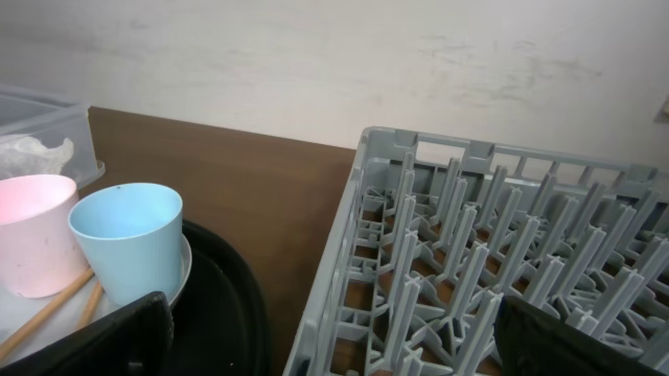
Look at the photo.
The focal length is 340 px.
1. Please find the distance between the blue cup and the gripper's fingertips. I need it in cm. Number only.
27.9
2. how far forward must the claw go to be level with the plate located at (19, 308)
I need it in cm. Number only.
13.6
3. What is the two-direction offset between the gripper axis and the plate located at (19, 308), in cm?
left 25.7; down 13.5
